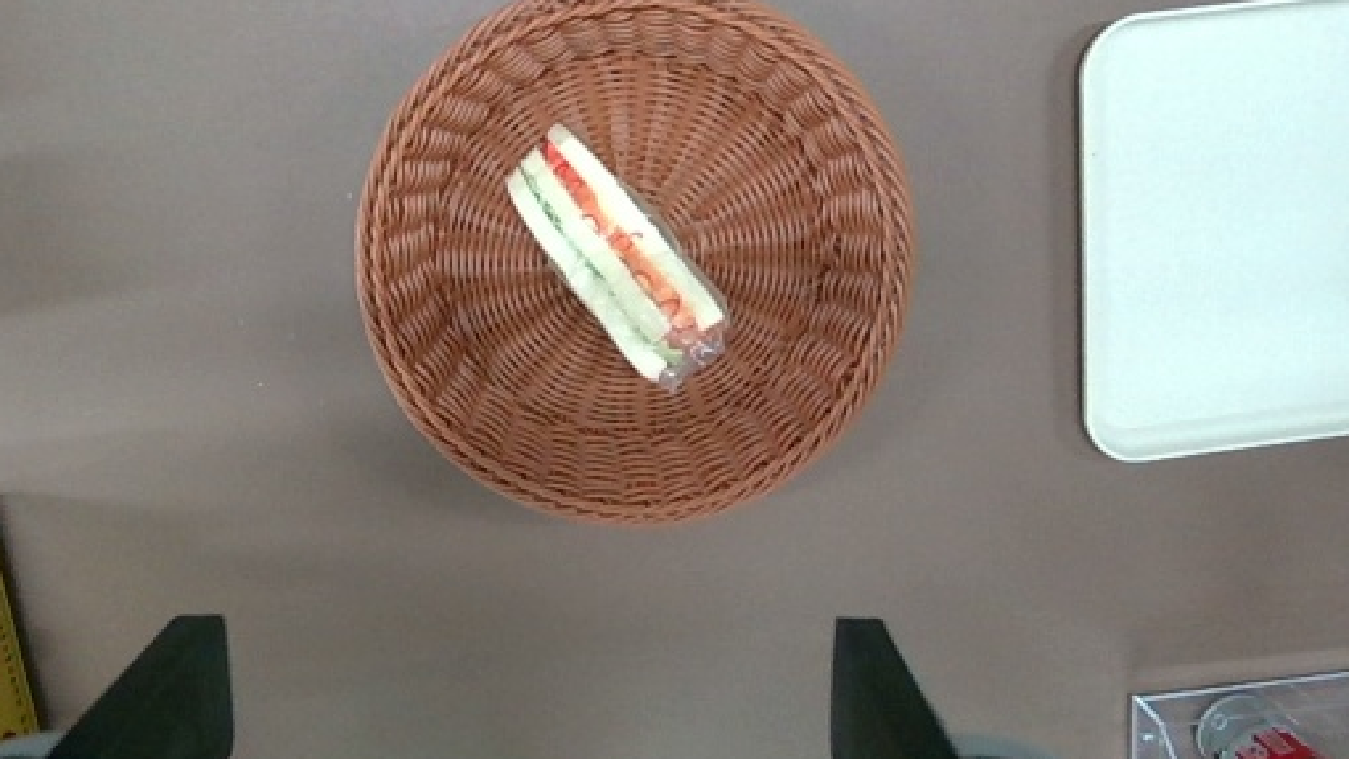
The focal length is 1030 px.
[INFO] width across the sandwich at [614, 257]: 52 mm
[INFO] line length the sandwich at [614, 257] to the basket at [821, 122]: 140 mm
